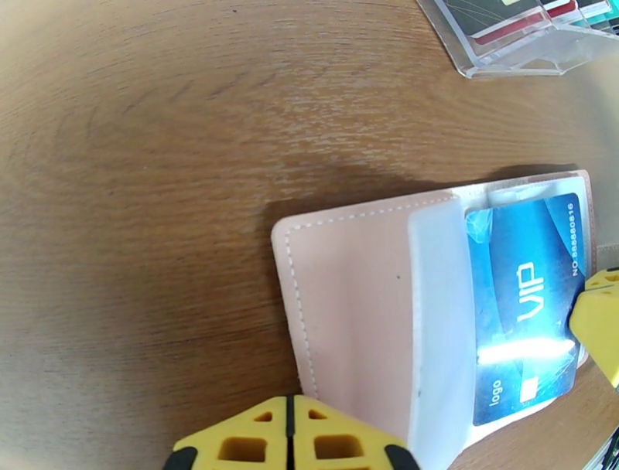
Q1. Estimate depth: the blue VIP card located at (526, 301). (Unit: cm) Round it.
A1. About 9cm.

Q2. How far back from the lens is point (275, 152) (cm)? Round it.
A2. About 9cm.

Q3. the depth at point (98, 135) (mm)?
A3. About 80mm.

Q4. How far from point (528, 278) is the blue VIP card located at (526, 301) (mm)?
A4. About 8mm.

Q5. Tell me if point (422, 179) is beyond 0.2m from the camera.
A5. No.

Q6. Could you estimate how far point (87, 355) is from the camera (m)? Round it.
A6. About 0.08m.

